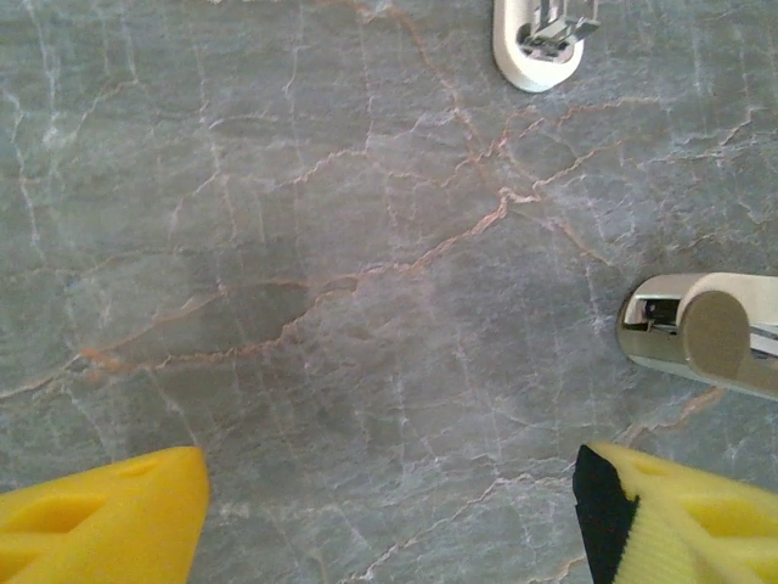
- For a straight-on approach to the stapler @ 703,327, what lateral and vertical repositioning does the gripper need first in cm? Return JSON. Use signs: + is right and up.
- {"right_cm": 9.2, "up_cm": 0.2}
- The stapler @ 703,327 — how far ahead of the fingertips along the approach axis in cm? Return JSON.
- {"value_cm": 5.4}
